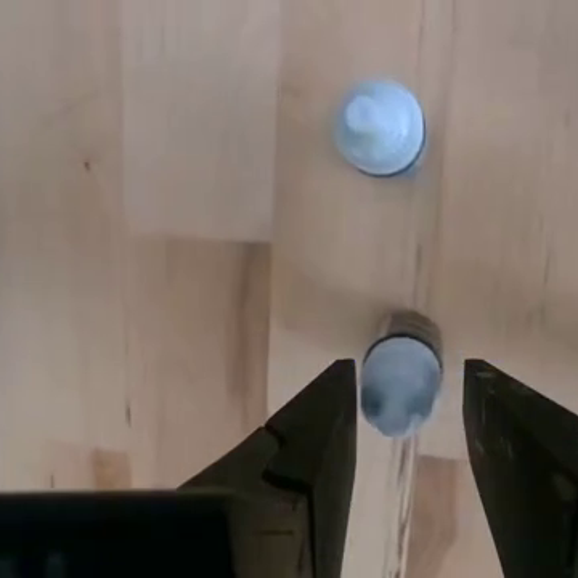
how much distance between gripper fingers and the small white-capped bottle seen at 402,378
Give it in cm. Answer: ~0.3 centimeters.
